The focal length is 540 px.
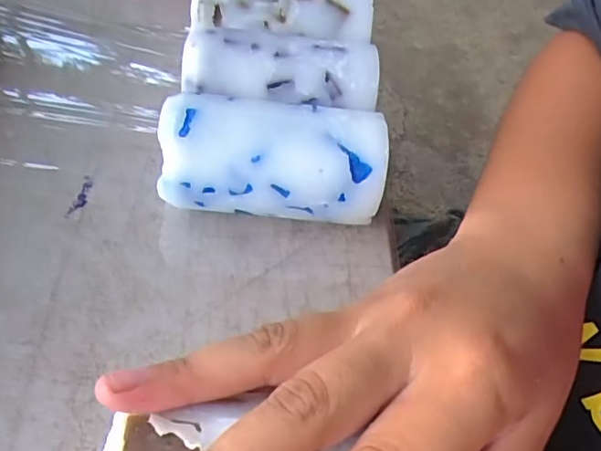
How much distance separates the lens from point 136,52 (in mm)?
327

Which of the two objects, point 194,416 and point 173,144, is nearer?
point 194,416

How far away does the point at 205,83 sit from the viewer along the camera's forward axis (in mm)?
248

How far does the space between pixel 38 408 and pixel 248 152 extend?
12.1cm

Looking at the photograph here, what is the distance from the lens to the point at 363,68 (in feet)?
0.83

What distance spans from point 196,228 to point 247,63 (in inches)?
3.11

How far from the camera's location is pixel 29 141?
274 millimetres

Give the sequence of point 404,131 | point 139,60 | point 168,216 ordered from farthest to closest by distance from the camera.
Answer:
1. point 404,131
2. point 139,60
3. point 168,216

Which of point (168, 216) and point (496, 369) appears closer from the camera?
point (496, 369)

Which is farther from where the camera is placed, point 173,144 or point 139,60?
point 139,60

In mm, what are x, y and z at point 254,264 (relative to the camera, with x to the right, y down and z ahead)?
(-20, 17, 240)

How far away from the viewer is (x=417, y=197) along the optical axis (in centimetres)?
124.2

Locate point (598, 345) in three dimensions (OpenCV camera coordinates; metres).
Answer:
(0.120, 0.048, 0.218)

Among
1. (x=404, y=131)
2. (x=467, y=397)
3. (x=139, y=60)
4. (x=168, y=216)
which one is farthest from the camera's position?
(x=404, y=131)

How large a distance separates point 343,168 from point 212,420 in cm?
11.4

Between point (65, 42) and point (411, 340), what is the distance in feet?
0.94

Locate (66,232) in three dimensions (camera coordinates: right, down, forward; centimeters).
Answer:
(-10.4, 0.3, 24.1)

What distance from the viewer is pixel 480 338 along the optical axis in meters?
0.15

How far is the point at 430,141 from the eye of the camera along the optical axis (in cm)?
135.6

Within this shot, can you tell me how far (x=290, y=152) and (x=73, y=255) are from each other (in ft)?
0.34

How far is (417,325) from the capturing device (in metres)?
0.15

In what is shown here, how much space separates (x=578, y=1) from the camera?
1.014ft

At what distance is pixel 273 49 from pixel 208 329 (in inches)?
5.11
